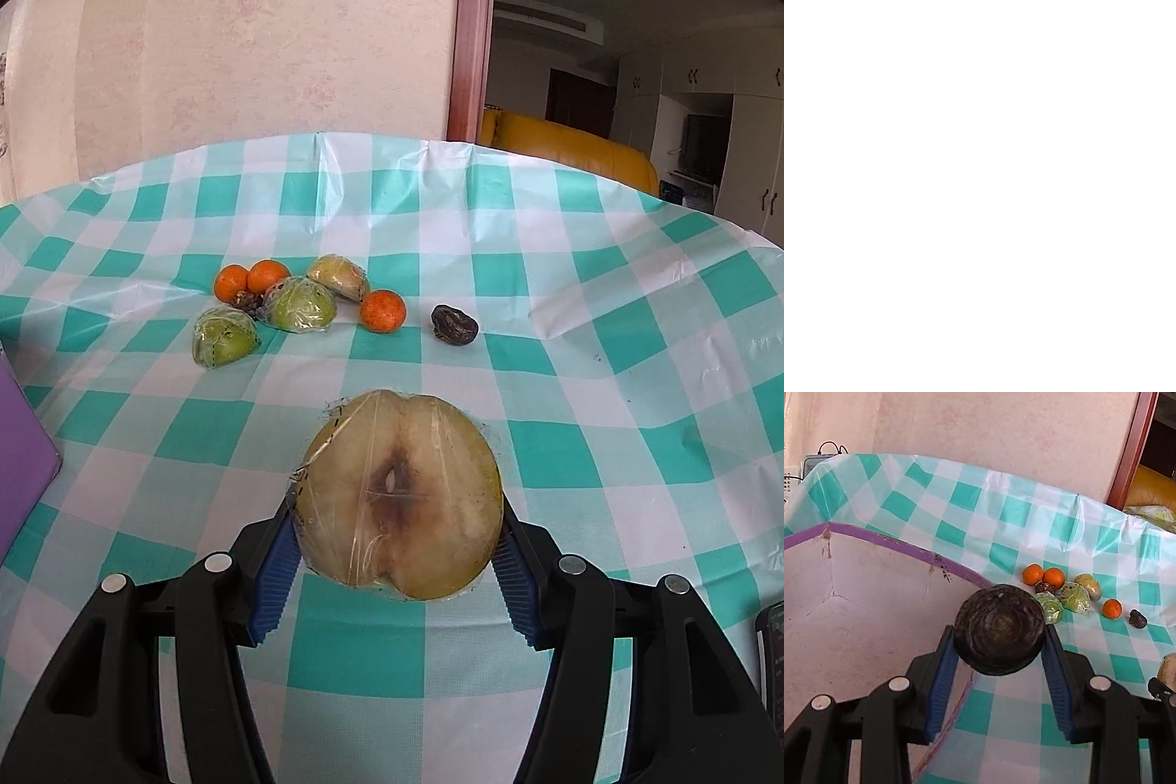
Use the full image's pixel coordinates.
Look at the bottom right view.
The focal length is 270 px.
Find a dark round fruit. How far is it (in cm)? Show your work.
Location: (999, 629)
Endpoints: (954, 630), (1045, 630)
Size in the image = 1045 - 954 = 91 px
Real size ≈ 3.7 cm
Distance = focal length * real size / size in the image = 270 * 3.7 / 91 = 11.0 cm
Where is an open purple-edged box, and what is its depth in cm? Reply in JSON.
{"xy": [871, 537], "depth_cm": 30.0}
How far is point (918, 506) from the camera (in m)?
0.494
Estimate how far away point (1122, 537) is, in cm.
58.3
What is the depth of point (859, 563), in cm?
31.5
